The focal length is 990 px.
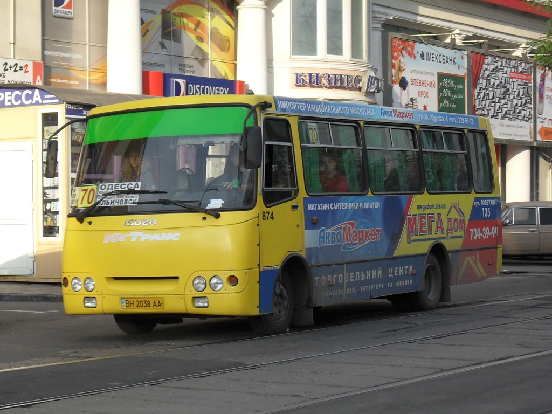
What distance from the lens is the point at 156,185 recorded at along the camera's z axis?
35.2 feet

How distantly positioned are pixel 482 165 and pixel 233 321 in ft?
16.9

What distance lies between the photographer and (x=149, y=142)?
10.9m

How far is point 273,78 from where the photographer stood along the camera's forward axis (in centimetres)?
2862

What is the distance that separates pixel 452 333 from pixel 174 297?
3193mm

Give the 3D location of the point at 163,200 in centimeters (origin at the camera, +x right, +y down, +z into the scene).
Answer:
(-121, -7, 1062)

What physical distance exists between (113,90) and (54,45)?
5.77ft

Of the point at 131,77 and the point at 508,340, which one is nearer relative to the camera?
the point at 508,340

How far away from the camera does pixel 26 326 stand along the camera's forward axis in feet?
42.7

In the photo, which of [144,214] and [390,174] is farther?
[390,174]

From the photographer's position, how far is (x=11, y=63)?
882 inches

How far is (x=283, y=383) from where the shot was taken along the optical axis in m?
7.94

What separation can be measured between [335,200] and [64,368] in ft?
14.6

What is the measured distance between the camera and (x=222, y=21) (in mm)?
28031

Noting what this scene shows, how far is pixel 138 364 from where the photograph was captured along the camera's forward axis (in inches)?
357

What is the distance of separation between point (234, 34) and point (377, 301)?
13699 millimetres

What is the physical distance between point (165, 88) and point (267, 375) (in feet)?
58.7

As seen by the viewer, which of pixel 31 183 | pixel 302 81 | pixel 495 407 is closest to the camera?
pixel 495 407

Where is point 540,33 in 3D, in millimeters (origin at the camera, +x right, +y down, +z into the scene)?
(11427, -7475, 42531)

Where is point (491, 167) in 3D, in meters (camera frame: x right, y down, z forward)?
(3.53, -0.64, 16.14)

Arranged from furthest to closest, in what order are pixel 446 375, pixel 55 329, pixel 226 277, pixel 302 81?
pixel 302 81
pixel 55 329
pixel 226 277
pixel 446 375

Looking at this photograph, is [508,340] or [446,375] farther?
[508,340]

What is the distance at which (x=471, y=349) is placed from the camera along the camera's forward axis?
984 centimetres
